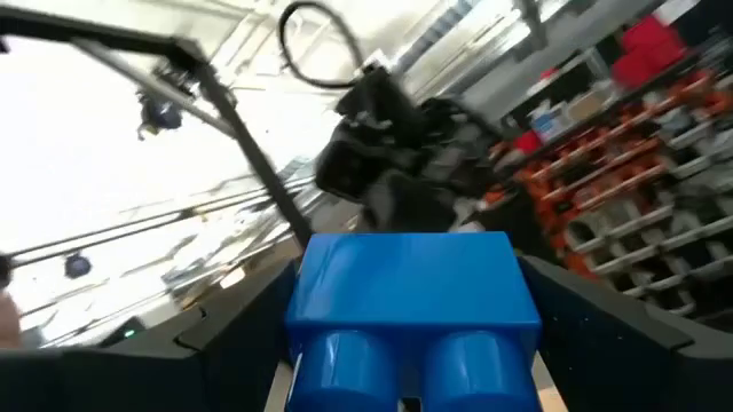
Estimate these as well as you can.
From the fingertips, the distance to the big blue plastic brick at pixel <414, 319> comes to 23 mm.
